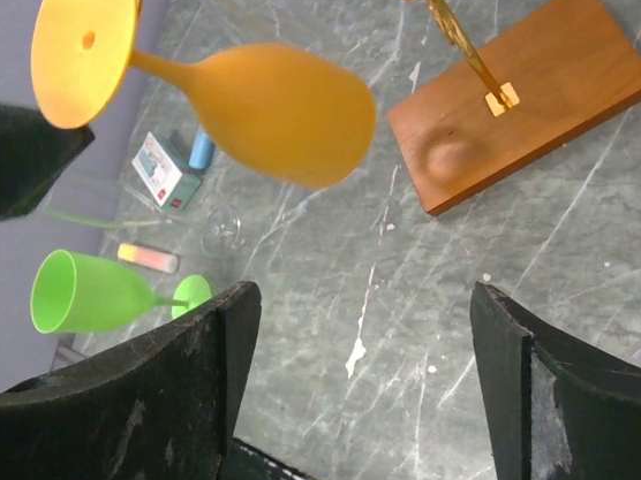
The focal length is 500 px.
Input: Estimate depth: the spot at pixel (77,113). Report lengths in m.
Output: Its depth is about 0.212 m.
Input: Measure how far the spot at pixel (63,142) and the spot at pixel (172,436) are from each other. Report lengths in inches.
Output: Looks like 8.0 in.
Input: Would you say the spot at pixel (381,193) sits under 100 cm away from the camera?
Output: yes
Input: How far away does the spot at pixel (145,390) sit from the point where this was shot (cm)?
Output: I'd say 8.3 cm.
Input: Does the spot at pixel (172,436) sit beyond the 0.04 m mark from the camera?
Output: yes
